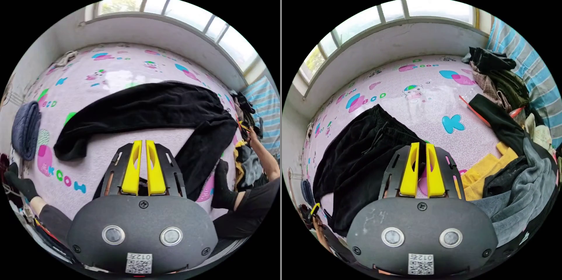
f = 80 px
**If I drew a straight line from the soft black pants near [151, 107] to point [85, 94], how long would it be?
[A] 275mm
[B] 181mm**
[A] 275mm

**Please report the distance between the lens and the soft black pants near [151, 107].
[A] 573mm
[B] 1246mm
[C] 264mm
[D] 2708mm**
[C] 264mm

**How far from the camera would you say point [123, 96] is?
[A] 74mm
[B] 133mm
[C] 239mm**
[C] 239mm

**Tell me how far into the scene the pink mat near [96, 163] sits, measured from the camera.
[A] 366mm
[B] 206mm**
[B] 206mm

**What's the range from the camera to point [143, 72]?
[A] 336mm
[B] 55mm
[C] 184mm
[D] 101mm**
[A] 336mm

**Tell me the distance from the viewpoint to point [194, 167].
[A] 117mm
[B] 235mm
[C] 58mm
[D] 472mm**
[B] 235mm

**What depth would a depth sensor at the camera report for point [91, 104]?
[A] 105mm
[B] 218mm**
[B] 218mm

